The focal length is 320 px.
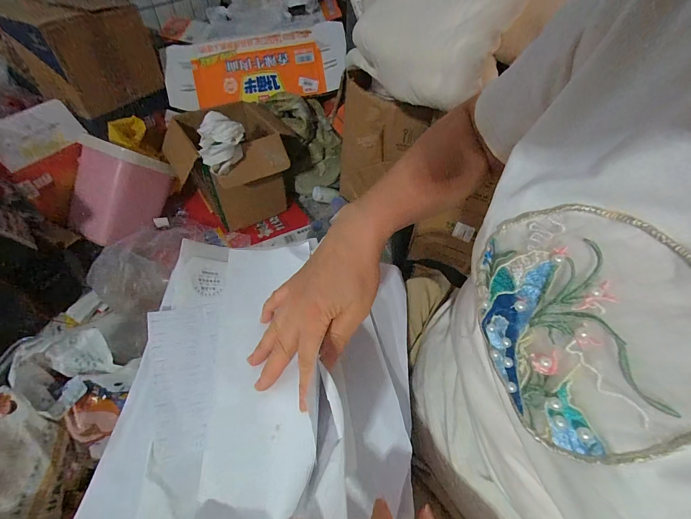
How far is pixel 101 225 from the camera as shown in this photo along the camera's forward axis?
3.107 feet

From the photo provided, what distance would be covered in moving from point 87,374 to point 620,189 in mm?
739

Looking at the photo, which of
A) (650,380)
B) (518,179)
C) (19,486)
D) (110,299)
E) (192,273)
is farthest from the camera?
(110,299)

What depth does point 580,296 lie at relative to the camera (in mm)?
155

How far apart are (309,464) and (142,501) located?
0.129m

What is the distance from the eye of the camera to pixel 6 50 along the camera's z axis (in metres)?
0.848

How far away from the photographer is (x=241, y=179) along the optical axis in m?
0.886

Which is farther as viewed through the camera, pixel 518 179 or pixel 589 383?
pixel 518 179

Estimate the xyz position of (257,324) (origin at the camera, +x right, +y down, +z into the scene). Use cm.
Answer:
(-9.7, 7.1, 35.0)

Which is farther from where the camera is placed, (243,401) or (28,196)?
(28,196)

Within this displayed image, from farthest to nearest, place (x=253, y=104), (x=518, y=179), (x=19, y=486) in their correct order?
(x=253, y=104), (x=19, y=486), (x=518, y=179)

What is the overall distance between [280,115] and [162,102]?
1.278 feet

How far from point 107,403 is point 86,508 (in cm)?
43.5

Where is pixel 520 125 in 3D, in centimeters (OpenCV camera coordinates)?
(14.5, -11.1, 26.5)

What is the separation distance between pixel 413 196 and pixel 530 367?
0.641 feet

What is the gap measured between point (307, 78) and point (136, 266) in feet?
2.735

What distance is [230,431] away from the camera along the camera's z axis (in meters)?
0.285

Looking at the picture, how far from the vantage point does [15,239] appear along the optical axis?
76.4 cm

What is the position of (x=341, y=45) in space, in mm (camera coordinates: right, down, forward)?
(-13, -741, 1108)

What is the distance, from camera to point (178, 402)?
11.54 inches

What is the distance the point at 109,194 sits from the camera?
0.932m

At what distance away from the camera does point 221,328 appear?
0.347 meters

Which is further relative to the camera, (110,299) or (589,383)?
(110,299)
